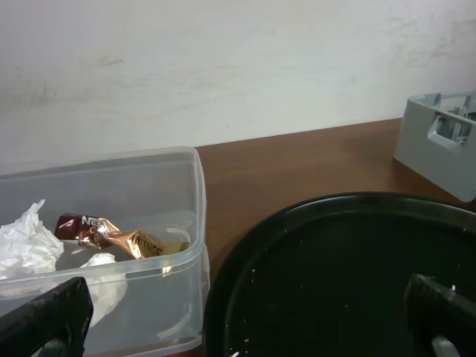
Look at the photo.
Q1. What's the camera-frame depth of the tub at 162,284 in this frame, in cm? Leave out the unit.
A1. 21.8

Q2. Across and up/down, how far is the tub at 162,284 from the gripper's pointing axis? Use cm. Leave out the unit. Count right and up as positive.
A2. [-5.9, -8.8]

